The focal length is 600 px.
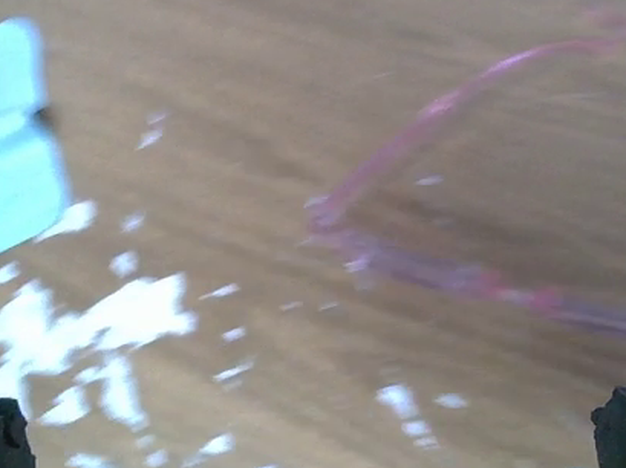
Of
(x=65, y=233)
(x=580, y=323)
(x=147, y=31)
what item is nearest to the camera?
(x=580, y=323)

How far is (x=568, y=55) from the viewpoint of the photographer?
246 millimetres

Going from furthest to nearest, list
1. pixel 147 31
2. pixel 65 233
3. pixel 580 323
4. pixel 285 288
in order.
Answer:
1. pixel 147 31
2. pixel 65 233
3. pixel 285 288
4. pixel 580 323

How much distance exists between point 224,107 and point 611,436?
215 mm

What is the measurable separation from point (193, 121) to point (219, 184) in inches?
1.33

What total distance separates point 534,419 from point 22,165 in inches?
9.56

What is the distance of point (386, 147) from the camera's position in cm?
24.9

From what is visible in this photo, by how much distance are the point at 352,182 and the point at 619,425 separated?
0.170m

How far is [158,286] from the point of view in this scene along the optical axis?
24.9cm

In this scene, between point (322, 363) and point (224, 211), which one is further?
point (224, 211)

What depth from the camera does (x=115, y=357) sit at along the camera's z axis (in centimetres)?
24.4

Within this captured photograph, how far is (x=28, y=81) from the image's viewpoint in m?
0.289

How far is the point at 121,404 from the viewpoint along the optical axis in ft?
0.782

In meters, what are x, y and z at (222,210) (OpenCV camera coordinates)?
(-0.038, -0.010, 0.254)

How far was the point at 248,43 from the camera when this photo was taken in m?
0.274

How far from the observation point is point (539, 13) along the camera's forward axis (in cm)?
25.4

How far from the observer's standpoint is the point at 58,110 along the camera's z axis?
0.282m

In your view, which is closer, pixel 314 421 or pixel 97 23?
pixel 314 421

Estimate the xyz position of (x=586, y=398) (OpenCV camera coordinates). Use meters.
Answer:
(0.096, 0.058, 0.210)

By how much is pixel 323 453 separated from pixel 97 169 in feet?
0.518

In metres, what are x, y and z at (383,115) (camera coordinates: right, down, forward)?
(0.030, -0.050, 0.253)

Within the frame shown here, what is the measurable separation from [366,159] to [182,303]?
96mm

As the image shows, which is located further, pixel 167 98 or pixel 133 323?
pixel 167 98
